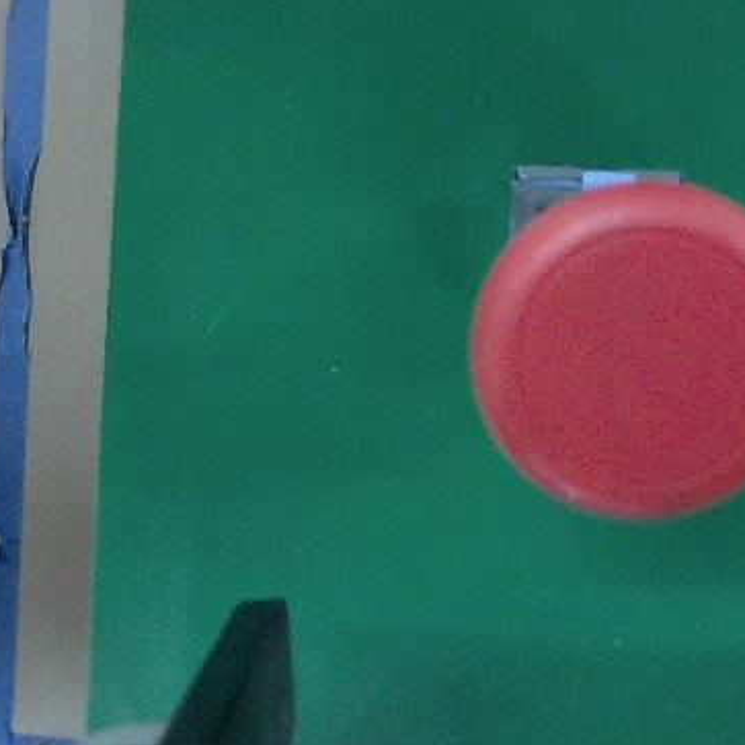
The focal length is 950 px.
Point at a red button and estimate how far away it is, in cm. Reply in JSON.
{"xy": [647, 333], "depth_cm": 11.8}
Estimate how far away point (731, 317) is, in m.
0.118
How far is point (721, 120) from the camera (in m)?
0.175
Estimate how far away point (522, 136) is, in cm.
17.3
